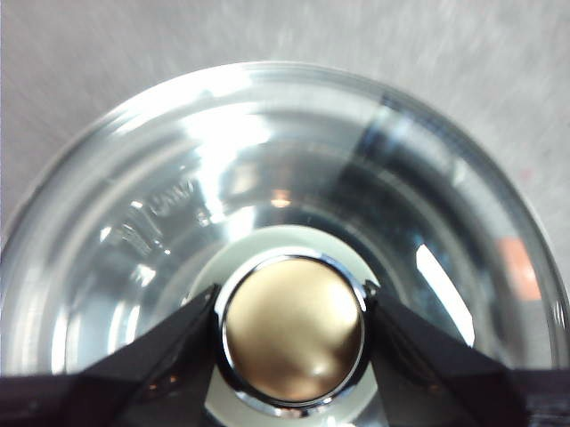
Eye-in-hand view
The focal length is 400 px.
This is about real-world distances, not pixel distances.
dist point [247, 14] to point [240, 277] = 40.1cm
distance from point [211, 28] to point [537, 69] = 35.0cm
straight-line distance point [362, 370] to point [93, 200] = 14.5cm
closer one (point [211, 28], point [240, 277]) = Point [240, 277]
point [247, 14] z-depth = 43.4cm
